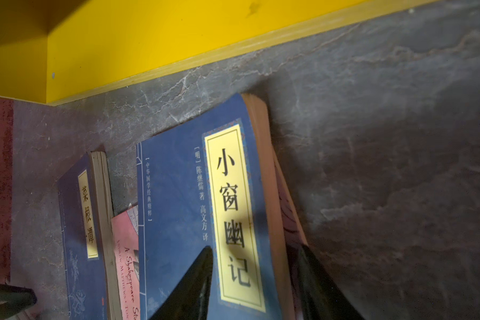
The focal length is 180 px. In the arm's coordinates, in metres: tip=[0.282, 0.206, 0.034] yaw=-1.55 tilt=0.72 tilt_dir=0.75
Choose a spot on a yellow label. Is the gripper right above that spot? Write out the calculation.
Yellow label: pixel (237, 250)
Going straight down, the gripper lands at: (251, 258)
Offset right in the image ≈ -0.008 m
Offset up in the image ≈ 0.002 m
Image right, in the arm's axes = (cos(yaw), sin(yaw)) = (cos(-1.55), sin(-1.55)) = (0.021, -1.000)
Image up, in the arm's axes = (-sin(yaw), cos(yaw)) = (1.000, 0.021)
Move = offset right × image right + offset up × image up = -0.008 × (0.021, -1.000) + 0.002 × (1.000, 0.021) = (0.002, 0.008) m
New position = tip + move = (0.282, 0.206) + (0.002, 0.008) = (0.284, 0.214) m
Distance to move = √(0.002² + 0.008²) = 0.008 m
Lined up (within 0.02 m)? 0.008 < 0.02, so yes
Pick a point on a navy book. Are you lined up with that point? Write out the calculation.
Navy book: pixel (208, 198)
Going straight down, the gripper lands at: (251, 258)
Offset right in the image ≈ -0.030 m
Offset up in the image ≈ 0.027 m
Image right, in the arm's axes = (cos(yaw), sin(yaw)) = (cos(-1.55), sin(-1.55)) = (0.021, -1.000)
Image up, in the arm's axes = (-sin(yaw), cos(yaw)) = (1.000, 0.021)
Move = offset right × image right + offset up × image up = -0.030 × (0.021, -1.000) + 0.027 × (1.000, 0.021) = (0.026, 0.031) m
New position = tip + move = (0.282, 0.206) + (0.026, 0.031) = (0.308, 0.237) m
Distance to move = √(0.026² + 0.031²) = 0.040 m
Lined up (within 0.02 m)? 0.040 ≥ 0.02, so no
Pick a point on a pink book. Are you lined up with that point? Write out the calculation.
Pink book: pixel (125, 235)
Going straight down, the gripper lands at: (251, 258)
Offset right in the image ≈ -0.150 m
Offset up in the image ≈ -0.019 m, ignoring height (the point only appears above the landing spot because of the viewpoint)
Image right, in the arm's axes = (cos(yaw), sin(yaw)) = (cos(-1.55), sin(-1.55)) = (0.021, -1.000)
Image up, in the arm's axes = (-sin(yaw), cos(yaw)) = (1.000, 0.021)
Move = offset right × image right + offset up × image up = -0.150 × (0.021, -1.000) + (-0.019) × (1.000, 0.021) = (-0.022, 0.150) m
New position = tip + move = (0.282, 0.206) + (-0.022, 0.150) = (0.260, 0.356) m
Distance to move = √((-0.022)² + 0.150²) = 0.152 m
Lined up (within 0.02 m)? 0.152 ≥ 0.02, so no
